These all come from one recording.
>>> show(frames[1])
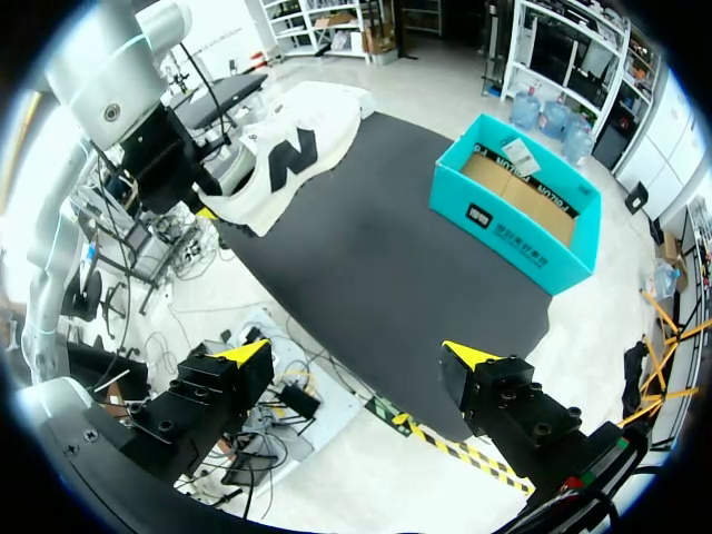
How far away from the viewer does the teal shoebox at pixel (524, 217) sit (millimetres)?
about 351mm
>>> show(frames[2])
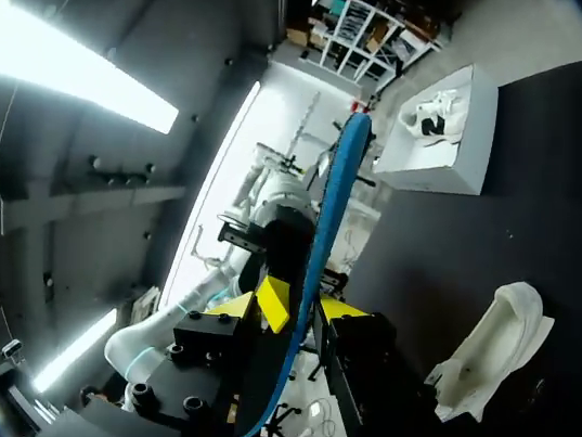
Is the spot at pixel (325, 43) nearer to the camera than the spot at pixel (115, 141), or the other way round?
the spot at pixel (115, 141)
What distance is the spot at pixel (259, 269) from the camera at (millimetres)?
about 251mm
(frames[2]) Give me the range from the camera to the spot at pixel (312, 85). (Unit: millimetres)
about 4388mm
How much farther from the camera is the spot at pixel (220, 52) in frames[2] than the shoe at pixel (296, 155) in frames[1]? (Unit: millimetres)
3277mm
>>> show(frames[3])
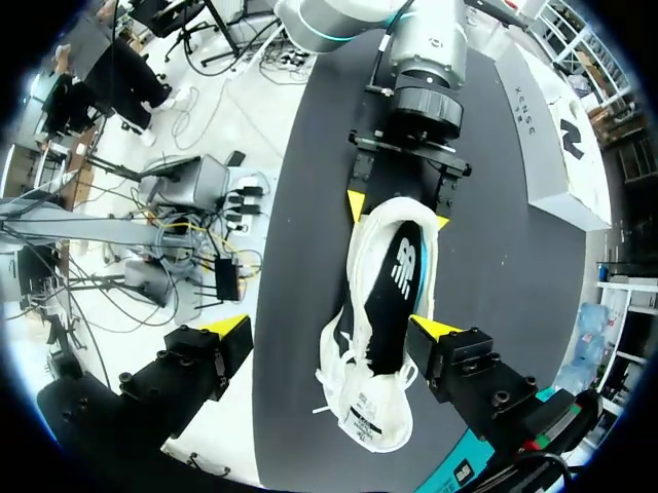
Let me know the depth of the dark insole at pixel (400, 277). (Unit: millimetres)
about 219mm
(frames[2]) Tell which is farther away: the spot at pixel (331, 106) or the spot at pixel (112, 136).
the spot at pixel (331, 106)
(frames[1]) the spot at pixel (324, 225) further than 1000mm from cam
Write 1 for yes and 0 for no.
0
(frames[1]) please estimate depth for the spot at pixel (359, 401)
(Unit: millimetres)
about 1068mm
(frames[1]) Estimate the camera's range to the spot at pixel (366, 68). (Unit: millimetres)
about 2566mm
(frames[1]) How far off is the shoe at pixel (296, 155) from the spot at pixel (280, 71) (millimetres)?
about 4537mm
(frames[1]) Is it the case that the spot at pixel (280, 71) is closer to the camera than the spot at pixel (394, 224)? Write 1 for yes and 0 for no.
0
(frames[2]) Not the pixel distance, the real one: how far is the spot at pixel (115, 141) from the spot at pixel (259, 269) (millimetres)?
about 3186mm
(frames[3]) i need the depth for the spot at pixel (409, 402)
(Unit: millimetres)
about 255mm
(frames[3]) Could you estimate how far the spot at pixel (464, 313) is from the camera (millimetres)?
about 258mm
